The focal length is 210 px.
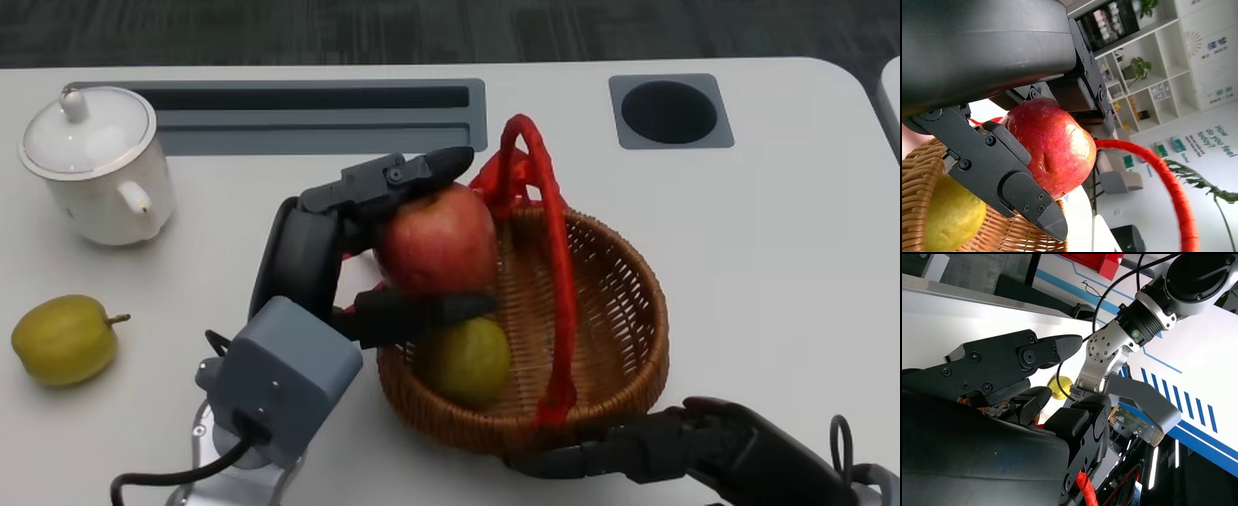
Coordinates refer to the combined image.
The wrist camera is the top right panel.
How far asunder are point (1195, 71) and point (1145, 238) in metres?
2.534

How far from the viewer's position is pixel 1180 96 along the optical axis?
3.662 m

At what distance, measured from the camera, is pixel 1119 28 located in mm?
3384

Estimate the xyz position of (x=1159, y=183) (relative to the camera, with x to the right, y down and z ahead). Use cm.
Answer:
(119.2, 80.4, 287.3)

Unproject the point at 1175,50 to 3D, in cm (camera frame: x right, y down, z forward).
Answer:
(164.4, -120.8, 330.4)

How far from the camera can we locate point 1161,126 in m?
3.701

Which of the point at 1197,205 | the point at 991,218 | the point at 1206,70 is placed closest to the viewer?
the point at 991,218

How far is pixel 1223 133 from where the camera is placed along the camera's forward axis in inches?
116.63

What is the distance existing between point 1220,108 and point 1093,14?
2565mm

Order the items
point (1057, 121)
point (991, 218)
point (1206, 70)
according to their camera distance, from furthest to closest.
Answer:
point (1206, 70) > point (991, 218) > point (1057, 121)

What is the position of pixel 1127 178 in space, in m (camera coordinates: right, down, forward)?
(0.718, 0.696, 2.741)

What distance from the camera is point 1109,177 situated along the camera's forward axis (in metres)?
2.650

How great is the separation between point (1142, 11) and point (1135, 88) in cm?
119.3

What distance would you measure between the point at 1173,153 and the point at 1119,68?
5.424 feet

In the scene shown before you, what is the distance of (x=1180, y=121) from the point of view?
11.742 feet

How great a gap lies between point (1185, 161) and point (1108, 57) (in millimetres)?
2078

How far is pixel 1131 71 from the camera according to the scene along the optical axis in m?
3.629

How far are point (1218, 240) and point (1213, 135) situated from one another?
60.33 inches

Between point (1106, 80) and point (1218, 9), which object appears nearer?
point (1218, 9)

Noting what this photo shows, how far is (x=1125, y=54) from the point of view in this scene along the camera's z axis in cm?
353.8

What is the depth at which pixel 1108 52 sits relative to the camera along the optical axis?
3444mm

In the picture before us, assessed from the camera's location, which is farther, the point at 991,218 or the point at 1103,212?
the point at 1103,212

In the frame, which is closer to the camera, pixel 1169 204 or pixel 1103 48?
pixel 1169 204
